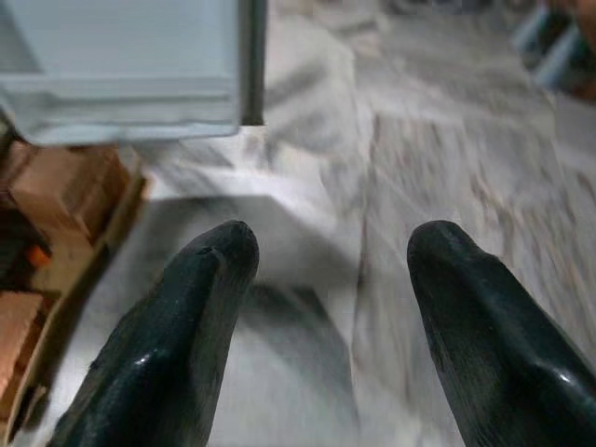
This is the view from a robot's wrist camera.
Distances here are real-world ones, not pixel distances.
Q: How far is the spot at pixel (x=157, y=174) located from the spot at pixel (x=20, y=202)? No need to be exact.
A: The distance is about 12 inches.
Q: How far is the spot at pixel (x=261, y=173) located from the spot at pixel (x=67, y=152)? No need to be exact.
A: The distance is about 18 inches.
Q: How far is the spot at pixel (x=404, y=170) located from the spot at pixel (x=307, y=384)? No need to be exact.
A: The distance is about 26 inches.
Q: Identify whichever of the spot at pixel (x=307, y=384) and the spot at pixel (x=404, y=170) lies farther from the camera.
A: That would be the spot at pixel (x=404, y=170).
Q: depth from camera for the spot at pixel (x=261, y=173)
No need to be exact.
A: It's 40 inches away.
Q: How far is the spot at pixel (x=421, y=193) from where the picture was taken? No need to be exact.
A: It's 42 inches away.
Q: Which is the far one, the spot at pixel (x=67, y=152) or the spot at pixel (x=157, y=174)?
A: It would be the spot at pixel (x=157, y=174).
